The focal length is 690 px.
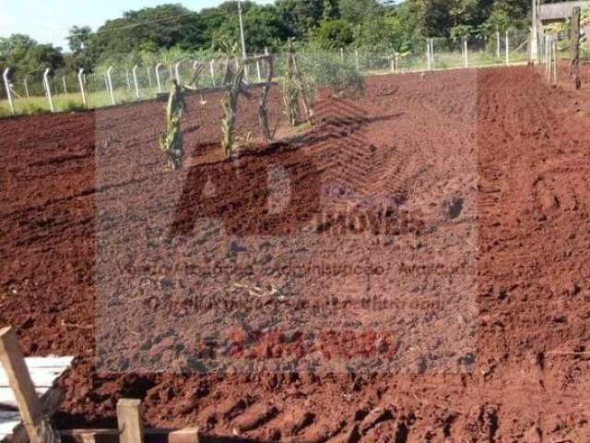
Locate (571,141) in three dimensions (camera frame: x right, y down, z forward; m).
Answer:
(4.26, -1.23, 10.61)

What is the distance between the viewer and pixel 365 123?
1498 cm

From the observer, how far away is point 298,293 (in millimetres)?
5270

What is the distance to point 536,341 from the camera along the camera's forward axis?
4.32 meters

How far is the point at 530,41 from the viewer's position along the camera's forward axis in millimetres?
34531

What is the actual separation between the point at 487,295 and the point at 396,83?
23.5 metres

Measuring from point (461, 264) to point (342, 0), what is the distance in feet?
202

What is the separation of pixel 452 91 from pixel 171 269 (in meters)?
17.7

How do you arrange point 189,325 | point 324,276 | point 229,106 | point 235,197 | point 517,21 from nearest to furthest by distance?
point 189,325 → point 324,276 → point 235,197 → point 229,106 → point 517,21

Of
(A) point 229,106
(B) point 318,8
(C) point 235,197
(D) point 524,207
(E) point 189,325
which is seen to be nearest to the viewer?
(E) point 189,325

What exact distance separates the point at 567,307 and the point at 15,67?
41278 millimetres

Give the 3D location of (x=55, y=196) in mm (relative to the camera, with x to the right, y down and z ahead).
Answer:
(-3159, -335, 9070)

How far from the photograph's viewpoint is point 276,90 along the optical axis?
2427 cm

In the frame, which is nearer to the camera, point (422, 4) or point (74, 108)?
point (74, 108)

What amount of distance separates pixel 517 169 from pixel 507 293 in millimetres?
4417

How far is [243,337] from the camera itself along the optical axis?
14.9 ft

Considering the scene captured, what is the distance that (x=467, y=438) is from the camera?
3.39m

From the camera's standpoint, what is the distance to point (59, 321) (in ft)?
16.4

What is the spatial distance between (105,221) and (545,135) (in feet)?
24.8

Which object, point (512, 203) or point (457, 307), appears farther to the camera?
point (512, 203)

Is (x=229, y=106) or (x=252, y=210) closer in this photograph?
(x=252, y=210)

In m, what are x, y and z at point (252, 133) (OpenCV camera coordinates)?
(-0.87, -1.79, 14.00)

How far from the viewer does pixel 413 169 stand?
31.3ft
